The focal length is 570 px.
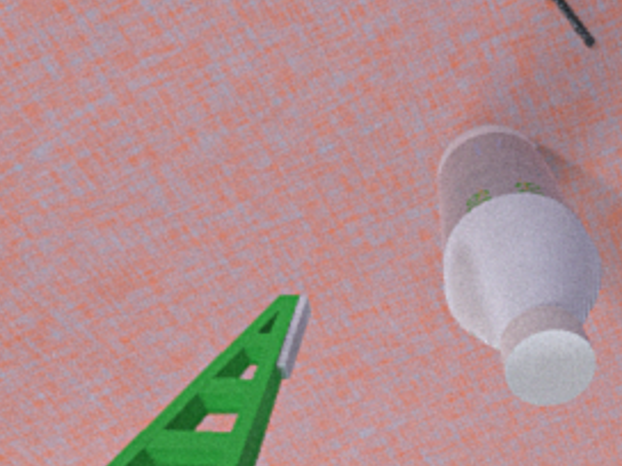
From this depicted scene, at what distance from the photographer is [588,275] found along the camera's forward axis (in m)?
0.20

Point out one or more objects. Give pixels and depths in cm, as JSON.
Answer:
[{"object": "bolt", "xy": [568, 12], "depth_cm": 26.6}]

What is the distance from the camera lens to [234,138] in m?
0.34

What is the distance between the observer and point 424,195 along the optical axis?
33.7 centimetres

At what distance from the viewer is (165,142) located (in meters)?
0.35

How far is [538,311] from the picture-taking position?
0.18 m

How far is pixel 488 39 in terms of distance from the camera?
11.33 inches
